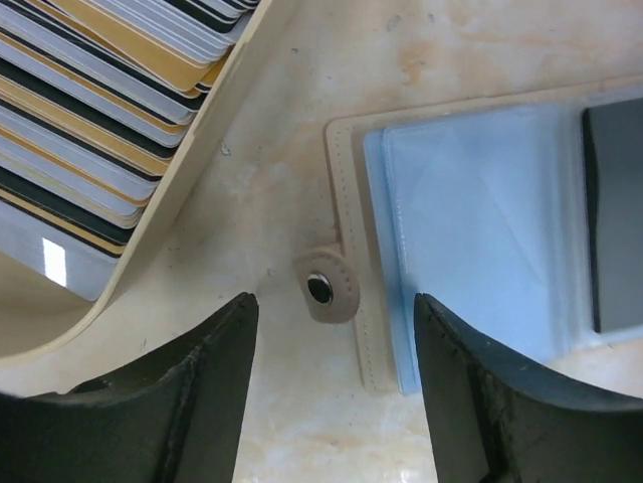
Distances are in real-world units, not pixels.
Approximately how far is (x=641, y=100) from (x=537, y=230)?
5.8 cm

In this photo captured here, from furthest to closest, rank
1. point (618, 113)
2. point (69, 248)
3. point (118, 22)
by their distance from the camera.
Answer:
point (618, 113), point (69, 248), point (118, 22)

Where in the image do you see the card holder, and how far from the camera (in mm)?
(481, 221), 154 mm

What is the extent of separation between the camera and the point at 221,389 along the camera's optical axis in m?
0.102

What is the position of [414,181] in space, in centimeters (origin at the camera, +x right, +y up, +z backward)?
(3.3, 2.1, -15.3)

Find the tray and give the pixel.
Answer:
(166, 201)

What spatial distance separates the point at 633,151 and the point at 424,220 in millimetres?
79

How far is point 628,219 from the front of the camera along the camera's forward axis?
0.157 meters

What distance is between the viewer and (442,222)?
0.511 feet

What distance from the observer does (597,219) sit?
0.514 ft

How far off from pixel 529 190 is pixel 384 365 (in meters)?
0.085

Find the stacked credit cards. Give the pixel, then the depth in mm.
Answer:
[29, 131], 112 mm

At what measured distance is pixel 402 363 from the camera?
6.60 inches

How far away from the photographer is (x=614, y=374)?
0.177m

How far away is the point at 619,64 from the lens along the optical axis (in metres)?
0.154

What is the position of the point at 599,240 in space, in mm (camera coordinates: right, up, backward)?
(104, 0, -158)

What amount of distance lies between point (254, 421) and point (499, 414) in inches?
4.73

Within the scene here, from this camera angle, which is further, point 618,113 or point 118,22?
point 618,113

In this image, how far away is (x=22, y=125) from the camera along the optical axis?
11.1 cm

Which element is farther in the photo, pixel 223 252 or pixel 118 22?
pixel 223 252
